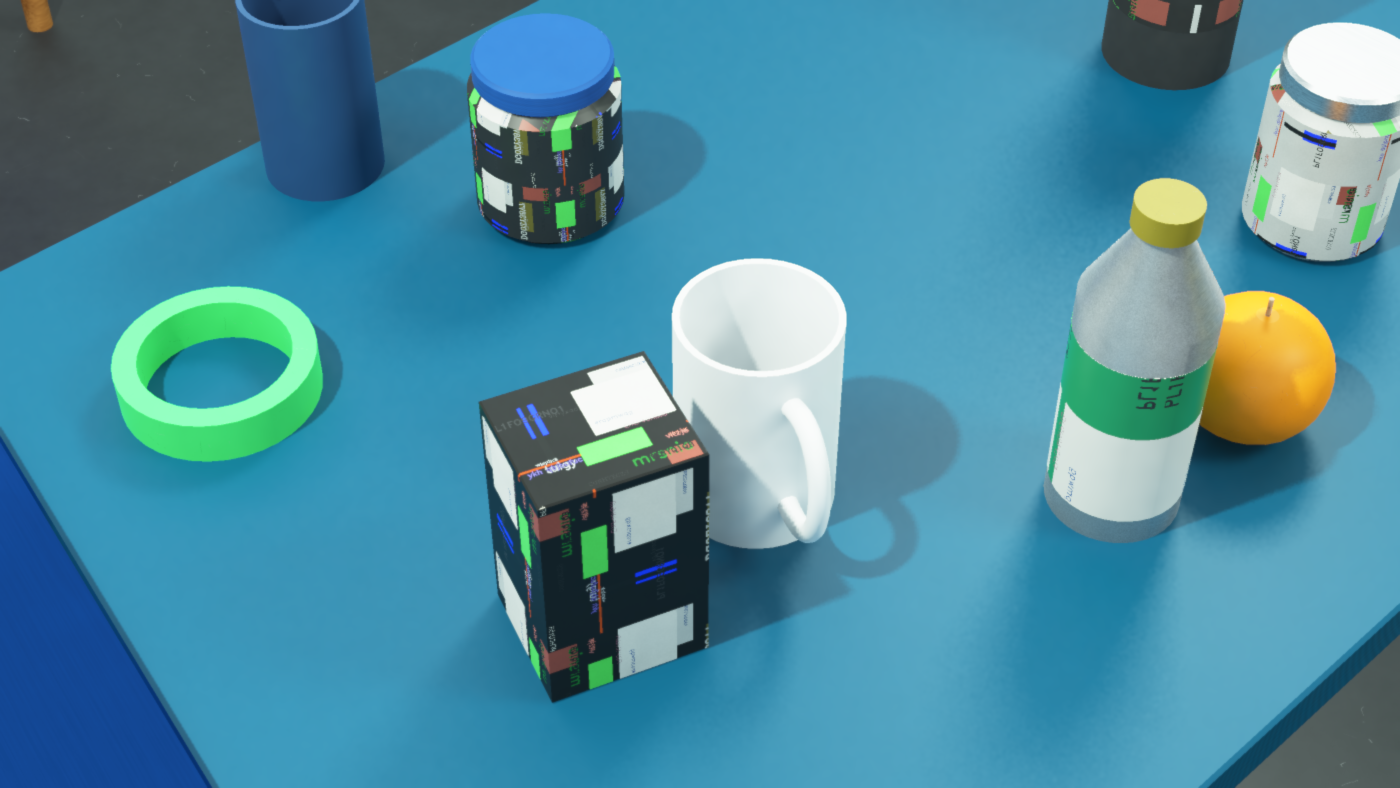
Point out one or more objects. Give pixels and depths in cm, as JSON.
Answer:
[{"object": "box", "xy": [598, 523], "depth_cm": 85.7}, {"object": "bottle", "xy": [1136, 372], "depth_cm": 91.4}]

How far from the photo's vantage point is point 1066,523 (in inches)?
39.23

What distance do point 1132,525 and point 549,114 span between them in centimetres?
35.5

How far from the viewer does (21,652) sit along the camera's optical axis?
3.043ft

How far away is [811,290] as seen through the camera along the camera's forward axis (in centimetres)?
95.9

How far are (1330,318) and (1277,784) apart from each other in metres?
0.683

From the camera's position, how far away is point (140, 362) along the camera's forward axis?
3.445 ft

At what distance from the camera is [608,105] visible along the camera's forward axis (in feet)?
3.590

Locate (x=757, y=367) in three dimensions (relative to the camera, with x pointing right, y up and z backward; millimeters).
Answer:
(27, 13, -1007)

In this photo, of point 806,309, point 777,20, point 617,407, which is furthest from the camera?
point 777,20

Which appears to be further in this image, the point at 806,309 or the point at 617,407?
the point at 806,309

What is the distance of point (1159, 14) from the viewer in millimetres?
1207

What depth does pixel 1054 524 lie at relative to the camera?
3.274 feet

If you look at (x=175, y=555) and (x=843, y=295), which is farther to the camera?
(x=843, y=295)

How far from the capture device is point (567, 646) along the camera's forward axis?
0.901 m

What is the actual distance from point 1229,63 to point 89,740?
753mm

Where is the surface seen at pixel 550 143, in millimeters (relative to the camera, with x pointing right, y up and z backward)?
(-76, 128, -1086)

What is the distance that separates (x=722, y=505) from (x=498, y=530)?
0.361 feet
